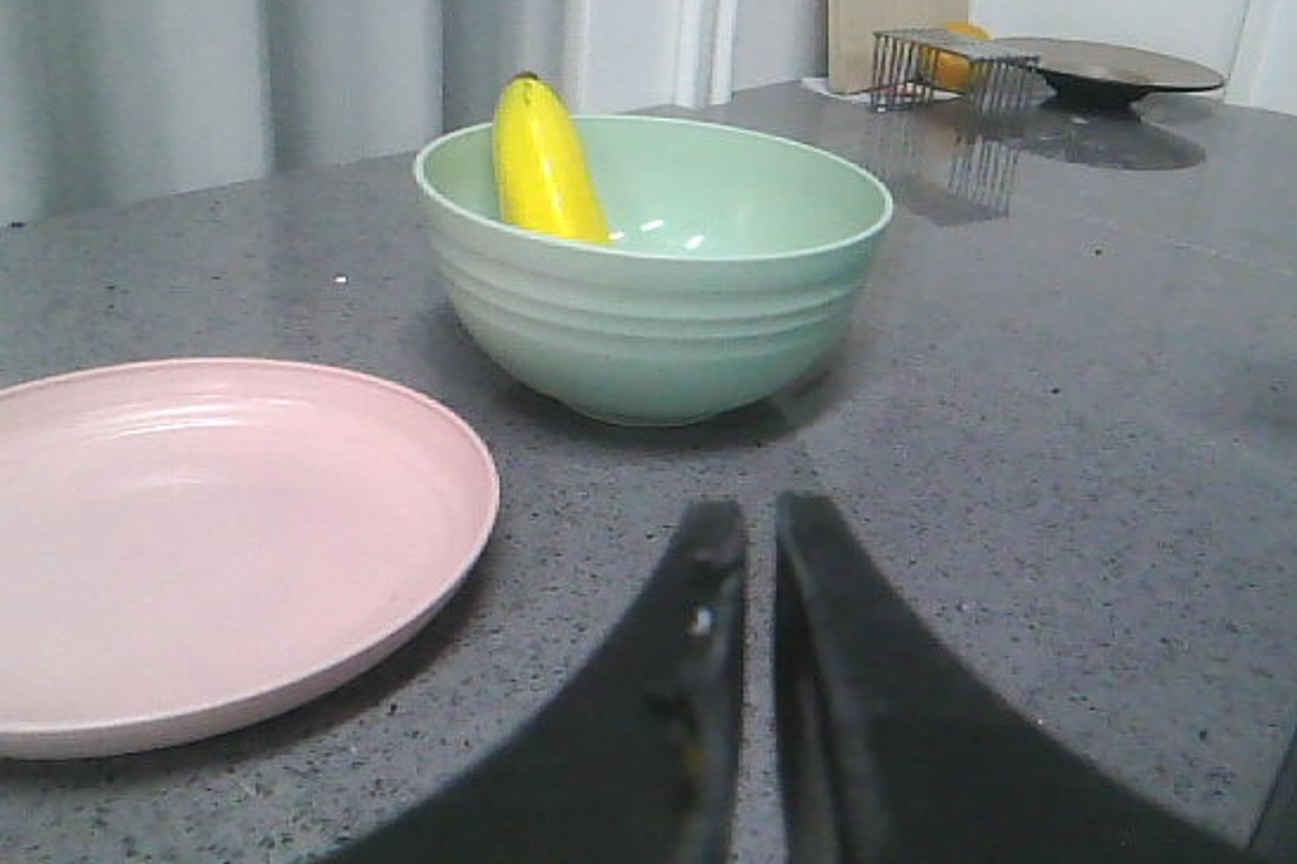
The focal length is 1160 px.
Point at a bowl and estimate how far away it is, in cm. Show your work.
Position in the image: (723, 292)
Edges: (441, 271), (867, 271)
Span in pixels = 867 − 441 = 426 px
Actual span ≈ 16.1 cm
Depth = focal length × actual span ÷ span in pixels = 1160 × 16.1 ÷ 426 = 43.8 cm
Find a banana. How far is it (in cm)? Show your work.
Position in the image: (545, 176)
Edges: (497, 179), (583, 152)
Span in pixels = √((583 − 497)² + (179 − 152)²) = 90 px
Actual span ≈ 3.9 cm
Depth = focal length × actual span ÷ span in pixels = 1160 × 3.9 ÷ 90 = 50.3 cm
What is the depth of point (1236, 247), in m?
0.824
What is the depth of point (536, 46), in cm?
88.1
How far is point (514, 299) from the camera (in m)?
0.415
